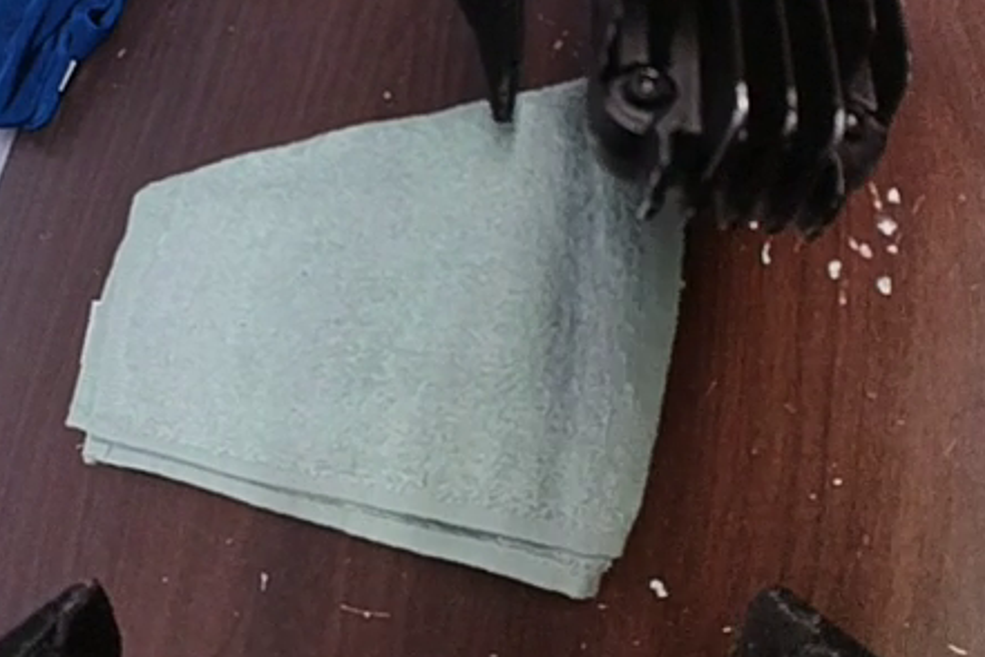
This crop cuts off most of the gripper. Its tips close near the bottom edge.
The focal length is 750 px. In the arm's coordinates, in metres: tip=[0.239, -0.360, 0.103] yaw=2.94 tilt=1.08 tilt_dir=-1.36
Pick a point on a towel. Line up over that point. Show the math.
Towel: pixel (387, 331)
Going straight down, the gripper lands at: (653, 632)
Gap right in the picture: about -0.066 m
Gap up in the picture: about 0.088 m
Picture right, in the arm's axes = (cos(yaw), sin(yaw)) = (cos(2.94), sin(2.94)) = (-0.980, 0.200)
Picture up, in the arm's axes = (-sin(yaw), cos(yaw)) = (-0.200, -0.980)
Move = gap right * picture right + gap up * picture up = -0.066 * (-0.980, 0.200) + 0.088 * (-0.200, -0.980) = (0.047, -0.099) m
New position = tip + move = (0.239, -0.360) + (0.047, -0.099) = (0.286, -0.459) m
Length of the move = sqrt(0.047^2 + (-0.099)^2) = 0.110 m
Lined up before the move (within 0.02 m)? 0.110 >= 0.02, so no
